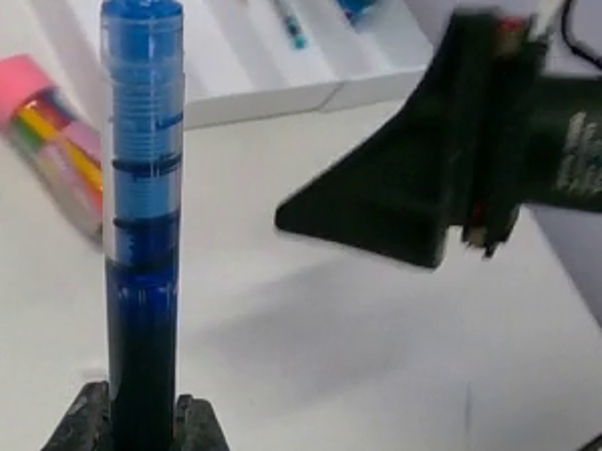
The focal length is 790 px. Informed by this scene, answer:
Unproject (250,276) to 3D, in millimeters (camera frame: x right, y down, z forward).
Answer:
(-35, 36, 548)

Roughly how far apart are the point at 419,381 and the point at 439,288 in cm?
9.7

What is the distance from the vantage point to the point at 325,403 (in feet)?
1.736

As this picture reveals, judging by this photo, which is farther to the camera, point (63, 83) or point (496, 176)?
point (63, 83)

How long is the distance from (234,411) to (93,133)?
0.191 m

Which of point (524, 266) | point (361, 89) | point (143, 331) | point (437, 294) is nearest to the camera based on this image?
point (143, 331)

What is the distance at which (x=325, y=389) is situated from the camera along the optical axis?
0.535 meters

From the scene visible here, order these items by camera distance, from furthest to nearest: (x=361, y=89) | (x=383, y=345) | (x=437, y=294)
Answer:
(x=361, y=89) → (x=437, y=294) → (x=383, y=345)

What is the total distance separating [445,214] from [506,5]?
0.563 metres

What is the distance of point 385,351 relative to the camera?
589 millimetres

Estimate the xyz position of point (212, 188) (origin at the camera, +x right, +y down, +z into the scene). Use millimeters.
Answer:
(-64, -26, 570)

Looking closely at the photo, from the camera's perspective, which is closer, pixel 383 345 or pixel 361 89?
pixel 383 345

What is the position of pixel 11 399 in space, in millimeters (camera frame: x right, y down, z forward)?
(-155, 93, 401)

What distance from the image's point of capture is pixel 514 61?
0.324 m

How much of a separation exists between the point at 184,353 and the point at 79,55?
0.712 ft

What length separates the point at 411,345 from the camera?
61.0cm

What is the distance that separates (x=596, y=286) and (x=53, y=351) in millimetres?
577

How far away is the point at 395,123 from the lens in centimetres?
33.5

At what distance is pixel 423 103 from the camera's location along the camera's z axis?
328 millimetres

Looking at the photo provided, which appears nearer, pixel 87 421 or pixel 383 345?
pixel 87 421

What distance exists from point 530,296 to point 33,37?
472 mm

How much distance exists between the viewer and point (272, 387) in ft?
1.675

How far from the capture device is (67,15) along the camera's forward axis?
548mm
